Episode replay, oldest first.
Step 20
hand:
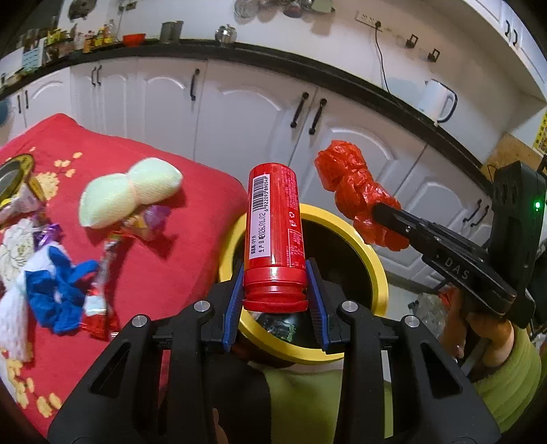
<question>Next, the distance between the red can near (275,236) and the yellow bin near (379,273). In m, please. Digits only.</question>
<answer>0.291</answer>
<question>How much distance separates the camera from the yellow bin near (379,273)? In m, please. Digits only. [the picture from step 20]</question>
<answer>0.319</answer>
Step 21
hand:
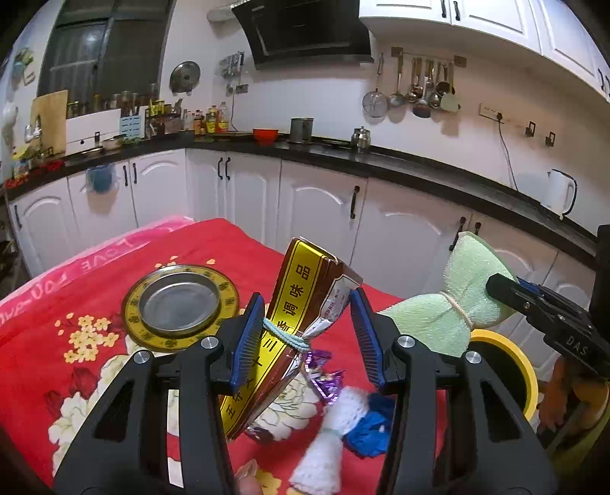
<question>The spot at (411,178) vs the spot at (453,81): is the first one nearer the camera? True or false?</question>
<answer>True</answer>
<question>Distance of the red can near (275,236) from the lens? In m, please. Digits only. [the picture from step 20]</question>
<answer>0.109</answer>
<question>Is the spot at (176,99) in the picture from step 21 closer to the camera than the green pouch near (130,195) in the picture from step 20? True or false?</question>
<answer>False</answer>
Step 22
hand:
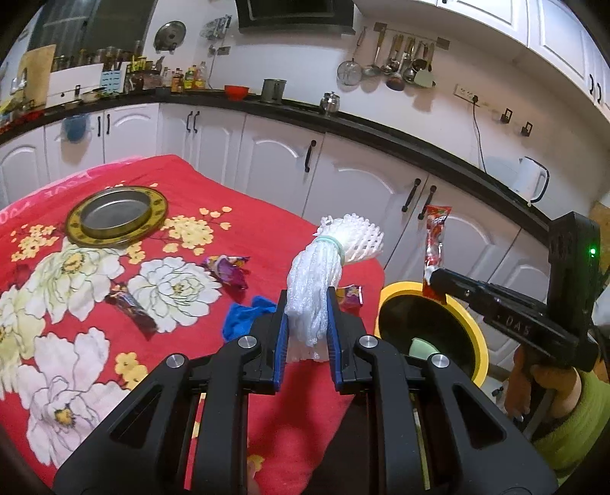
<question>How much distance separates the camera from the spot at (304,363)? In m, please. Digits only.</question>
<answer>0.206</answer>
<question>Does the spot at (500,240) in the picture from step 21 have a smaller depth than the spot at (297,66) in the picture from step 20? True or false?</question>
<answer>False</answer>
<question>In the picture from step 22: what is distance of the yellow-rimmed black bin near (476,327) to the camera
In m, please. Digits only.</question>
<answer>0.371</answer>
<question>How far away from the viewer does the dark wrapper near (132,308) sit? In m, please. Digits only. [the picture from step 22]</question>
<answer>0.177</answer>
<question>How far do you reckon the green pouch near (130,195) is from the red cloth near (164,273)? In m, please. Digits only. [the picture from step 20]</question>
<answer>0.093</answer>
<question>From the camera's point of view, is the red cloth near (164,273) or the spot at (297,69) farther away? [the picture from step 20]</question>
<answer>spot at (297,69)</answer>
